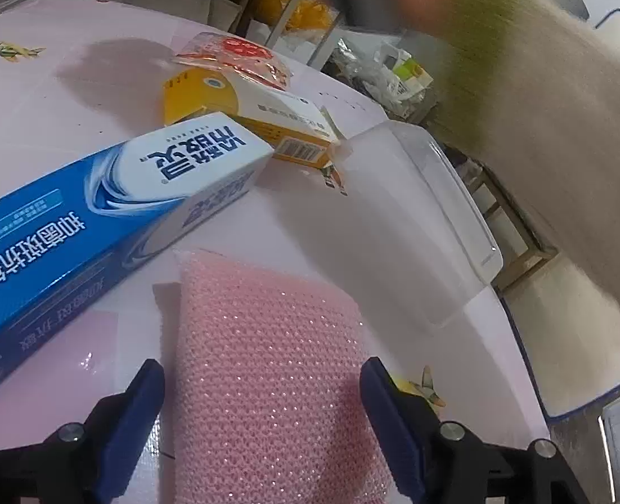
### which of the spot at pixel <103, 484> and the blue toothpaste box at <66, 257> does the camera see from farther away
blue toothpaste box at <66, 257>

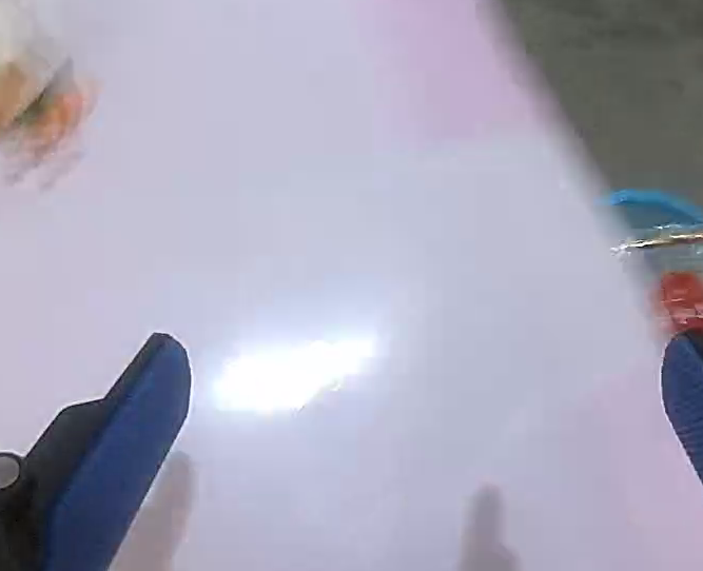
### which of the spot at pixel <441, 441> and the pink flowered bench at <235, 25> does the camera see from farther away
pink flowered bench at <235, 25>

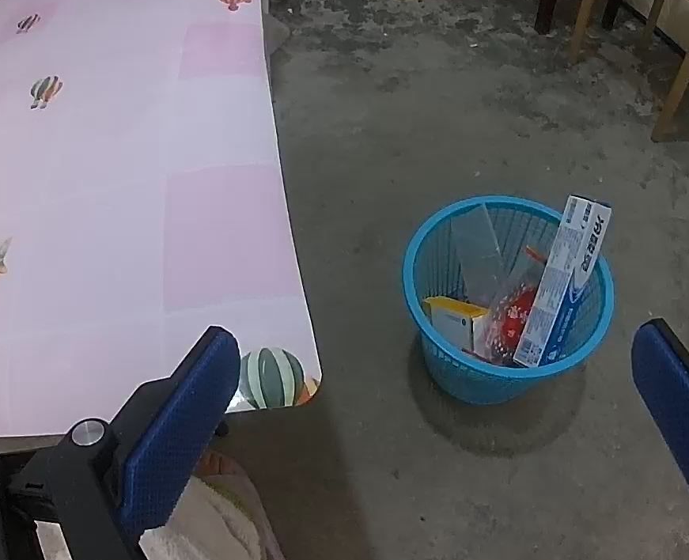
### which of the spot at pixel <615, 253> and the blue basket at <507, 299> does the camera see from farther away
spot at pixel <615, 253>

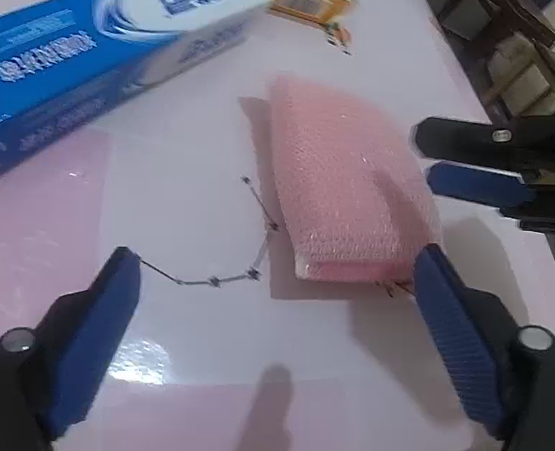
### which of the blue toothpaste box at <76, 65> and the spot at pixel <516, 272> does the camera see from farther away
spot at pixel <516, 272>

